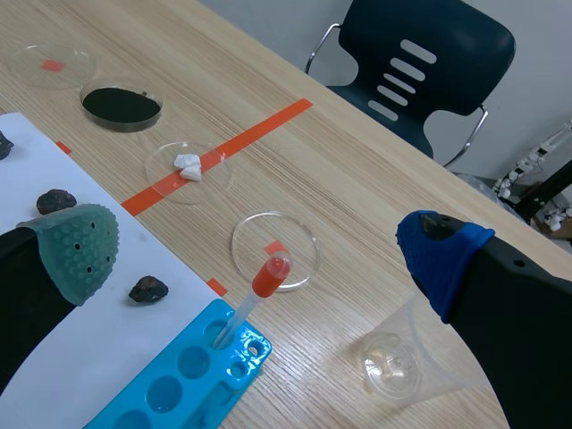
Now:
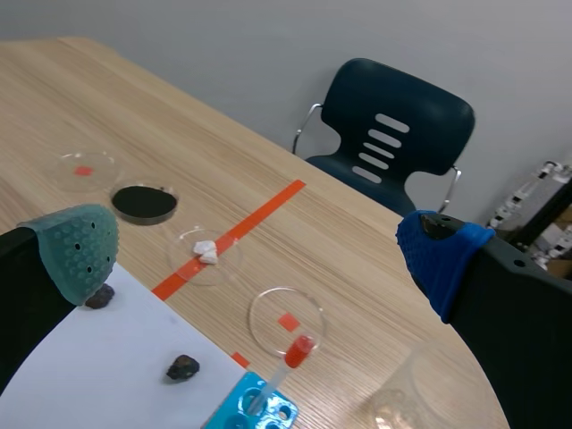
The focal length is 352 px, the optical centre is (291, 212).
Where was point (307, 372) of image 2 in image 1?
[292, 306]
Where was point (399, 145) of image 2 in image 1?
[422, 78]
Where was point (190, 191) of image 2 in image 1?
[177, 99]
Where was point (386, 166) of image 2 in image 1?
[405, 102]
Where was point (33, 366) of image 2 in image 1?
out of view
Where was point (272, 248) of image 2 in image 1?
[266, 170]
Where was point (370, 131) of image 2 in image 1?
[392, 60]
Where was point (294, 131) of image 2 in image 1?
[308, 55]
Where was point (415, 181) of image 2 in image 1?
[435, 121]
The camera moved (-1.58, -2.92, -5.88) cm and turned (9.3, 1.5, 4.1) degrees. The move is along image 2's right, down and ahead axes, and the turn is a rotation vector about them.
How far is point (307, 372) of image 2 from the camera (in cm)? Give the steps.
Same point in image 1: (292, 306)
Lens distortion: small
Without the rotation = (292, 306) rotated by (-9.3, -1.5, -4.1) degrees = (292, 371)
Shift in x = 292 - 307 = -15 px
Pixels from centre = 292 - 291 = 1 px
Depth = (focal length * move right - pixels from centre * move ahead) / shift = (352 * (-1.58) - 1 * (-5.88)) / (-15) = (-556.16 - (-5.88)) / (-15) = -550.28 / (-15) = 36.7 cm
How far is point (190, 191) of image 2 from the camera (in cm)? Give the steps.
Same point in image 1: (177, 99)
Lens distortion: small
Without the rotation = (177, 99) rotated by (-9.3, -1.5, -4.1) degrees = (165, 167)
Shift in x = 165 - 190 = -25 px
Pixels from centre = 165 - 291 = -126 px
Depth = (focal length * move right - pixels from centre * move ahead) / shift = (352 * (-1.58) - (-126) * (-5.88)) / (-25) = (-556.16 - 740.88) / (-25) = -1297.04 / (-25) = 51.9 cm
